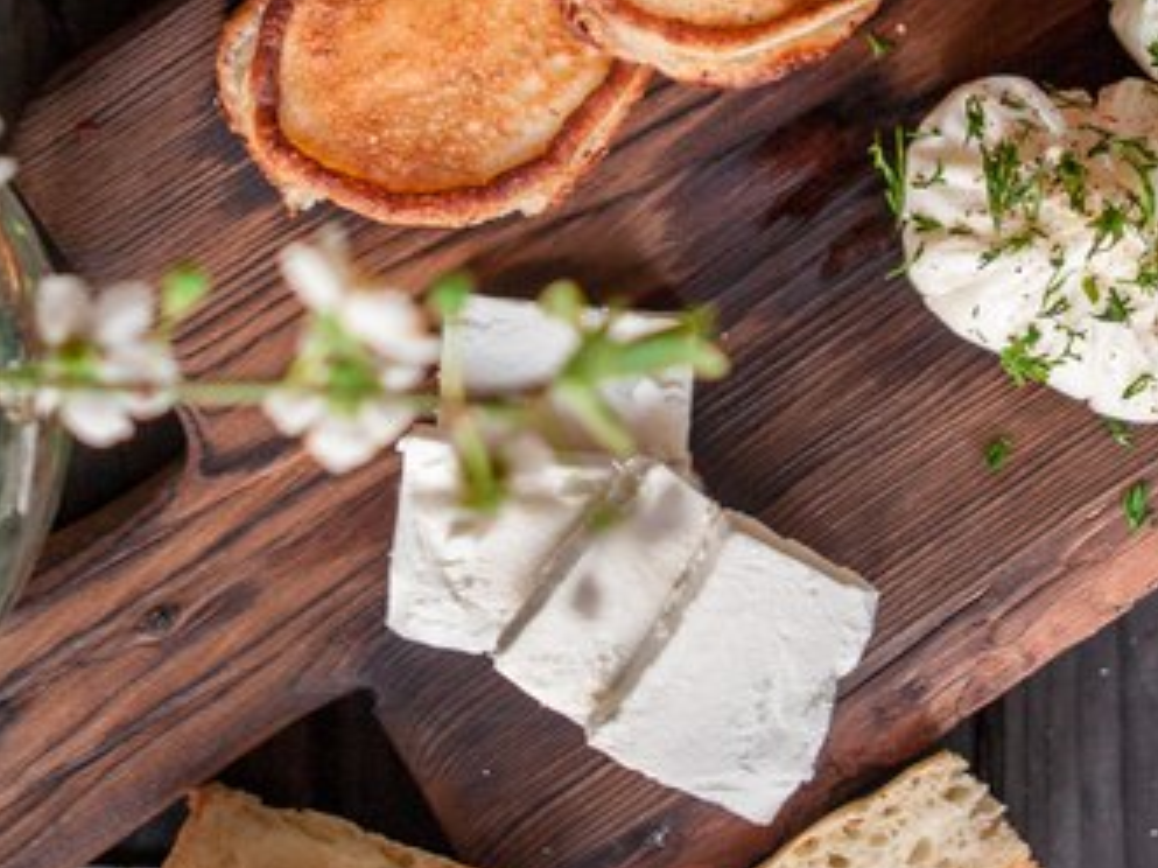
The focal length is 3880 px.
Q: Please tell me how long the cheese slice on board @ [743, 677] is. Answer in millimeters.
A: about 45 mm
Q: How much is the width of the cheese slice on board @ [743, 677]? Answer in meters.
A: about 0.031 m
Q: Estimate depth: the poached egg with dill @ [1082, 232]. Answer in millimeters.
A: about 629 mm
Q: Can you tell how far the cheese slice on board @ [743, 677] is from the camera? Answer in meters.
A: about 0.641 m
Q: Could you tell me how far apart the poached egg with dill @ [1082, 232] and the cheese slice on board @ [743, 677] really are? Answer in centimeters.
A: about 9.2 cm
